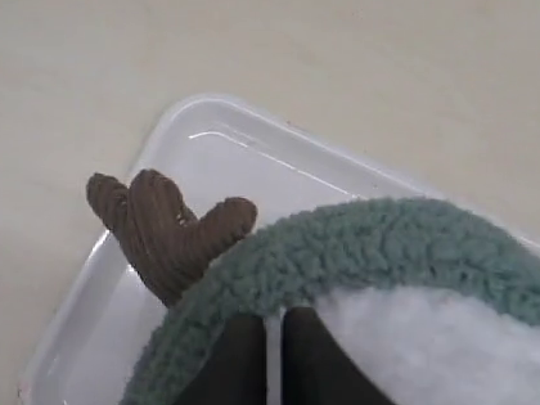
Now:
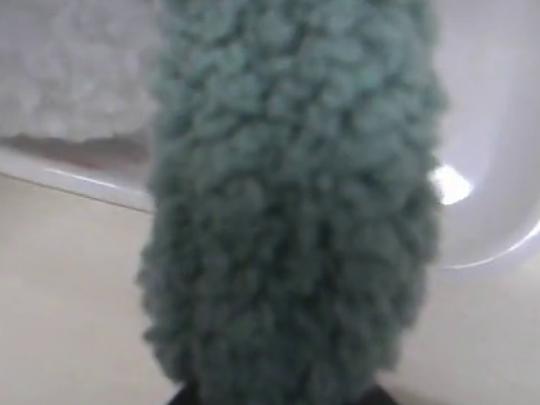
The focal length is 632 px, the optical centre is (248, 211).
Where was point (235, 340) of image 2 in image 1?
moved
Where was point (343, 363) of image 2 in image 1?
moved
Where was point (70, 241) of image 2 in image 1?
out of view
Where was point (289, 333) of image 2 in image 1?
moved
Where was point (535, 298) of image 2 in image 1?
out of view
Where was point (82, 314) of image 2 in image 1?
out of view
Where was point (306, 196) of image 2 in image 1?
out of view
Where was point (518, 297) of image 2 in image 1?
out of view
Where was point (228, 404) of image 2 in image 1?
on the gripper
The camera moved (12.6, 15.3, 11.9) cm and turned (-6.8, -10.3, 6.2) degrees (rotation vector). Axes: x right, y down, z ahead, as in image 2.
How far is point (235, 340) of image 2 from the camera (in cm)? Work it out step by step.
Match in image 1: it moved, so can't triangulate
Estimated depth ≈ 8.2 cm
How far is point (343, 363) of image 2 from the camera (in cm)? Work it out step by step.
Match in image 1: it moved, so can't triangulate
Estimated depth ≈ 8.3 cm
